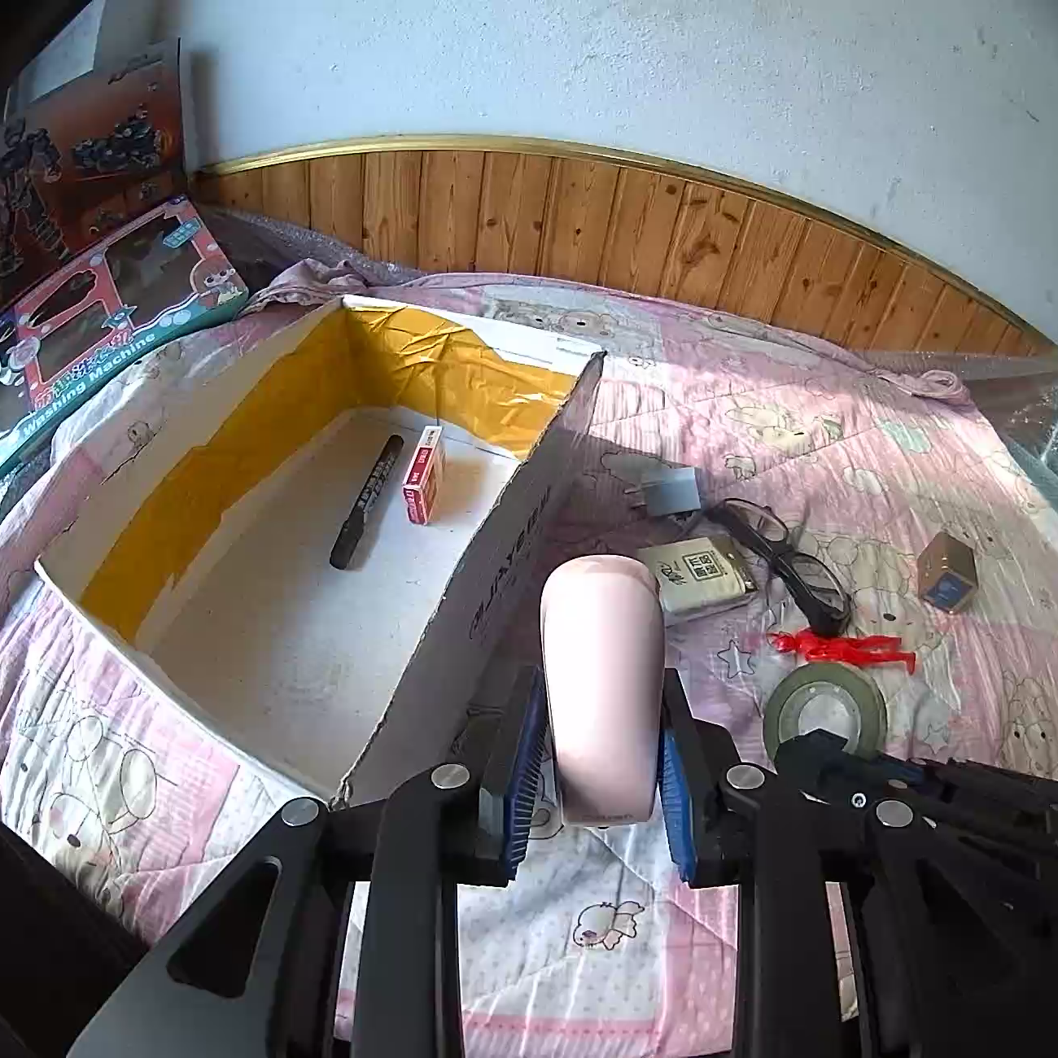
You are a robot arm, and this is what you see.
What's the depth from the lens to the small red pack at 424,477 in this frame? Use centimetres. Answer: Approximately 33.2 centimetres.
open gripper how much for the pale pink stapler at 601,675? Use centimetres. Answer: Just about 2.3 centimetres.
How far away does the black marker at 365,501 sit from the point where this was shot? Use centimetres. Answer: About 33.6 centimetres.
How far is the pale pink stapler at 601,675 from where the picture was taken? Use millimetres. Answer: 93 millimetres, roughly.
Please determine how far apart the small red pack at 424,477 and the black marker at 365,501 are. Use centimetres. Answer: Around 5.1 centimetres, point to point.
